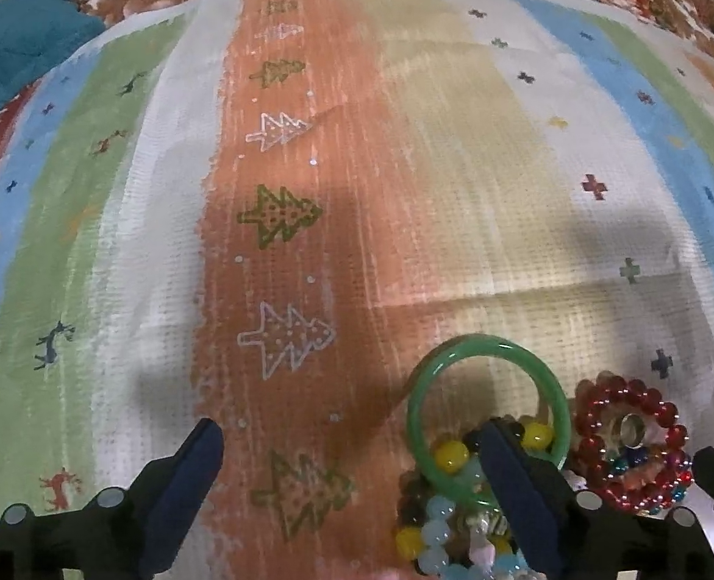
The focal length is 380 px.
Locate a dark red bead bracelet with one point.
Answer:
[597,390]

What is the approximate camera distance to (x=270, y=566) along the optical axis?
0.117 metres

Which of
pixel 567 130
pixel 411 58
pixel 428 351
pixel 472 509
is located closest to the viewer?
pixel 472 509

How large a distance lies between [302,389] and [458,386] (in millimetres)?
67

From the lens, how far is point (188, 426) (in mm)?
143

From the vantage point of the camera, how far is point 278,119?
0.221 m

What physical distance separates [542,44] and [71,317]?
1.430 ft

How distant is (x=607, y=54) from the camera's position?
0.925ft

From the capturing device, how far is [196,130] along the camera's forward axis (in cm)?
22.0

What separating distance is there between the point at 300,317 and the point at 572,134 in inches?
8.75

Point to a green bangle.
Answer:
[485,344]

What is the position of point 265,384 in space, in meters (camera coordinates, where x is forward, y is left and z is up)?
(0.152, 0.039, -0.040)

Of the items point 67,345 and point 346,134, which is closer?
point 67,345

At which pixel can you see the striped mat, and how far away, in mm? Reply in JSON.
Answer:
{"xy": [296, 181], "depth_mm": 198}

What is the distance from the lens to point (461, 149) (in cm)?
20.8

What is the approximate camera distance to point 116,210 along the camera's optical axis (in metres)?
0.197

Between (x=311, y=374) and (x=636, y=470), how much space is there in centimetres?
16.7

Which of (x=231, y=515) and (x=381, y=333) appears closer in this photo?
(x=231, y=515)

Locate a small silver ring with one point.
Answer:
[633, 430]

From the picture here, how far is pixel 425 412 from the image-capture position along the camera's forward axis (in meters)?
0.149

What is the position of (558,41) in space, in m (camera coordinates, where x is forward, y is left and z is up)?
(0.280, -0.204, 0.260)
